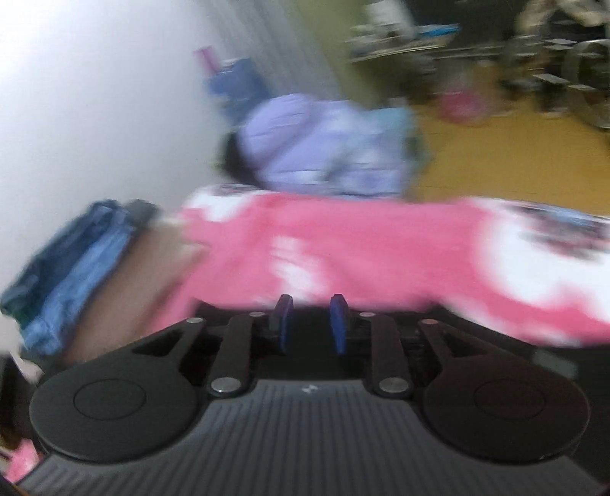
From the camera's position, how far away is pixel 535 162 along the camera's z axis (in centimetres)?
88.1

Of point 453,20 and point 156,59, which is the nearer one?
point 156,59

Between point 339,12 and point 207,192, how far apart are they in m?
1.511

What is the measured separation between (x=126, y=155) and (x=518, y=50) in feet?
6.708

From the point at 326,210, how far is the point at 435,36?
148.4cm

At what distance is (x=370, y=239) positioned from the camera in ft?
0.939

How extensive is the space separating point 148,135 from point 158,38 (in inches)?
18.90

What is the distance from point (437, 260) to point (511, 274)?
2.71 inches

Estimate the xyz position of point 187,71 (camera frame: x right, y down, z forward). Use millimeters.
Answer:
(-574, -786, 1074)

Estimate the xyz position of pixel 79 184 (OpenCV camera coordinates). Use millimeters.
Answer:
(-945, -225, 866)

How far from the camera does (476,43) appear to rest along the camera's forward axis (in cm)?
149.1

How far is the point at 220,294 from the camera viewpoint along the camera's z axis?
1.076 feet

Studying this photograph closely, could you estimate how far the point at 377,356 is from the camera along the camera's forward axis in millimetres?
66

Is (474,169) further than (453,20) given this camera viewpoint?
No

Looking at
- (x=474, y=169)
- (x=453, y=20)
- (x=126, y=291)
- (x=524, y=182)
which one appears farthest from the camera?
(x=453, y=20)

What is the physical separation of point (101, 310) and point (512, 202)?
1.630ft

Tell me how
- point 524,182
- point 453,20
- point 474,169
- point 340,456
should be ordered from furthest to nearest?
point 453,20 → point 474,169 → point 524,182 → point 340,456

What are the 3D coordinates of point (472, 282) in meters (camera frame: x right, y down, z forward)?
(0.131, 0.035, 0.202)

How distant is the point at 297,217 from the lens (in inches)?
14.26

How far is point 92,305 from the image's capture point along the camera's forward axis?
0.284 metres

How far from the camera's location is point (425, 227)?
262mm

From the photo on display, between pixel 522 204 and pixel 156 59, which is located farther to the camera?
pixel 156 59

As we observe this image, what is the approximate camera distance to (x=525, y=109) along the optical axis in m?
1.122
